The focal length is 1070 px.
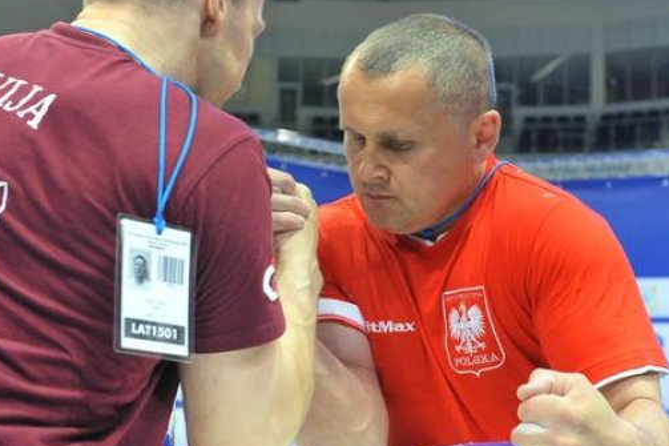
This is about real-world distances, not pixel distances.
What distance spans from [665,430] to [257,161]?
2.06 feet

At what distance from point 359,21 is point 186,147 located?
50.3 ft

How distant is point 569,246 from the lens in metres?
1.57

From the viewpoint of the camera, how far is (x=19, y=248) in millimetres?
958

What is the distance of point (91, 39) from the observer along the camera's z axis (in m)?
1.13

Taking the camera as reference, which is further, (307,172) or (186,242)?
(307,172)

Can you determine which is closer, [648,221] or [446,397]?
[446,397]

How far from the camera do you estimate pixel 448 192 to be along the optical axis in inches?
69.5

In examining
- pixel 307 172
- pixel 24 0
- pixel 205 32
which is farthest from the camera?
pixel 24 0

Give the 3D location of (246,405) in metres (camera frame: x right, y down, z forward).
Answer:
(-0.09, 0.18, 1.08)

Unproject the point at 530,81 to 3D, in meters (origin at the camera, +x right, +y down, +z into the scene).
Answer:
(3.03, -2.18, 16.69)

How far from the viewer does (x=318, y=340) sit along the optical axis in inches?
69.1

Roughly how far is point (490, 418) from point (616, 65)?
15.4m

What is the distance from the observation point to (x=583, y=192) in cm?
542

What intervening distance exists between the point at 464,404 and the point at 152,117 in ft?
2.88

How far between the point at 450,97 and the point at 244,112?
552 inches

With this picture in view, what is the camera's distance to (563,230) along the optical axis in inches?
62.8

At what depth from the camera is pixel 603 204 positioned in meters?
5.34

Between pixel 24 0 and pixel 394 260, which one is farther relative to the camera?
pixel 24 0

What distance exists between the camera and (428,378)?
1.72 metres

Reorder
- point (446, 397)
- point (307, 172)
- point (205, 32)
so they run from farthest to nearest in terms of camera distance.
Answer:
1. point (307, 172)
2. point (446, 397)
3. point (205, 32)

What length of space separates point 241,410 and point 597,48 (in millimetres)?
15941

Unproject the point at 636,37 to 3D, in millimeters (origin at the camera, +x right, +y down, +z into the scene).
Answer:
(4495, -2751, 16075)
